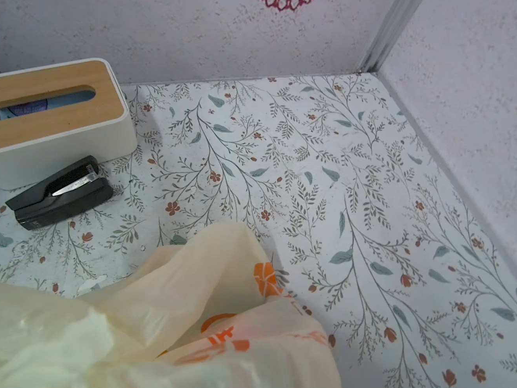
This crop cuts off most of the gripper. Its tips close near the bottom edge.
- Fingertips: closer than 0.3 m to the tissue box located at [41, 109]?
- No.
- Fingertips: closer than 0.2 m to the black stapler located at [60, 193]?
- No.
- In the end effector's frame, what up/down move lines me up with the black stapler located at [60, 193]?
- 0.028 m down.
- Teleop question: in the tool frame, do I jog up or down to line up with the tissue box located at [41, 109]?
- Up.
